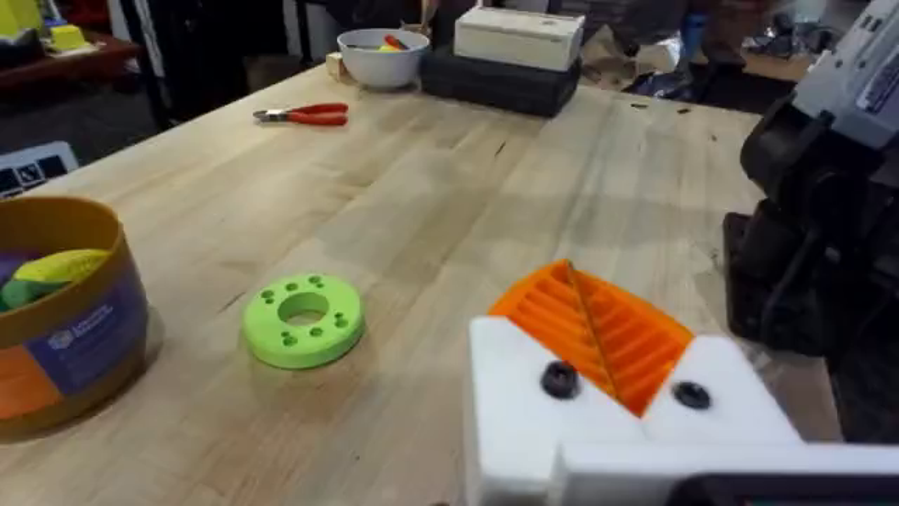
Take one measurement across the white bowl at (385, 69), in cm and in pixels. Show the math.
Real size ≈ 12.3 cm
Edges: (343, 58), (420, 58)
Apparent size = 420 - 343 = 77 px
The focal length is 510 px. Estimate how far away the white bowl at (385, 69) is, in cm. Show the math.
Depth = focal length × real size / apparent size = 510 × 12.3 / 77 = 81.5 cm
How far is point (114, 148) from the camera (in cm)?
252.3
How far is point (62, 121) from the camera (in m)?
2.773
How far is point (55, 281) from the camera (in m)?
0.278
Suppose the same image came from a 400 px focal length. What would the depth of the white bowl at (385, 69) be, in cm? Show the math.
Depth = focal length × real size / apparent size = 400 × 12.3 / 77 = 63.9 cm
